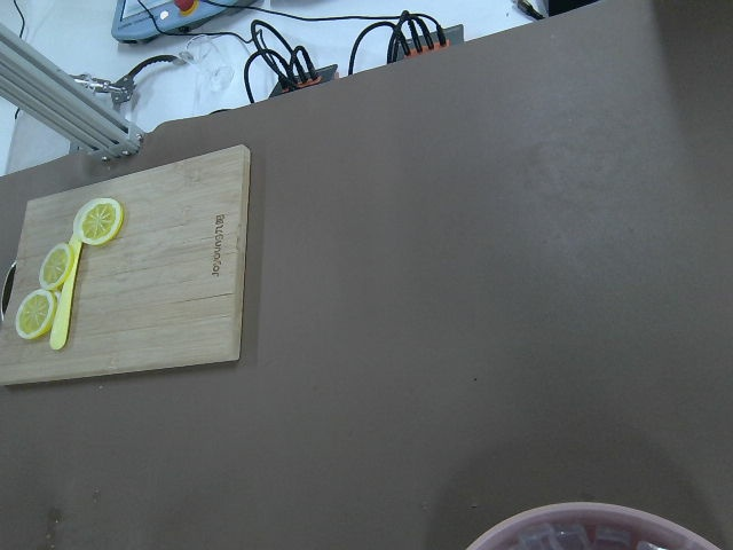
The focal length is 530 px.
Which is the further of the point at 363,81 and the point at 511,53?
the point at 363,81

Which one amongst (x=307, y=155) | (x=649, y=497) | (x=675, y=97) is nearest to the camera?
(x=649, y=497)

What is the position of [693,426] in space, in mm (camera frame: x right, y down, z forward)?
(227, 107, 369)

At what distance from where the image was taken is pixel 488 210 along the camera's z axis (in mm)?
476

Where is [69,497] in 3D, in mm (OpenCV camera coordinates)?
(-304, 229, 538)

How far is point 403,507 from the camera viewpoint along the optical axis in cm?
42.0

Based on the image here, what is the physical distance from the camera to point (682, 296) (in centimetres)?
39.8

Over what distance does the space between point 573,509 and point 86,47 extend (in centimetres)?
108.1

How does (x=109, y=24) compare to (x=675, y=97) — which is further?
(x=109, y=24)

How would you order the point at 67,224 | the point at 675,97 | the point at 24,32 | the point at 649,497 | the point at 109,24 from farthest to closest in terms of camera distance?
the point at 24,32 → the point at 109,24 → the point at 67,224 → the point at 675,97 → the point at 649,497

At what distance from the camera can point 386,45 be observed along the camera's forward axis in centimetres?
67.1

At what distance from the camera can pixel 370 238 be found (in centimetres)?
51.1

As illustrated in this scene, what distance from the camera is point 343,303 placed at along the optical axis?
1.635 feet

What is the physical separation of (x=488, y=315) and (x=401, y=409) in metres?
0.11

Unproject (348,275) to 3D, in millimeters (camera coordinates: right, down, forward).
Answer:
(-18, 2, 506)

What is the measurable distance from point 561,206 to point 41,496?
0.59 metres

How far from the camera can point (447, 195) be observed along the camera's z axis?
1.626 ft

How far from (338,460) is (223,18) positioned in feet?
2.38

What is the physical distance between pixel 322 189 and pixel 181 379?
0.24 meters

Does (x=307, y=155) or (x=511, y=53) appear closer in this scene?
(x=511, y=53)

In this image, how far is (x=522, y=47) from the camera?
1.699ft

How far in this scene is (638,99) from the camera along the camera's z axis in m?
0.46

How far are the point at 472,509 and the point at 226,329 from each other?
27.5cm
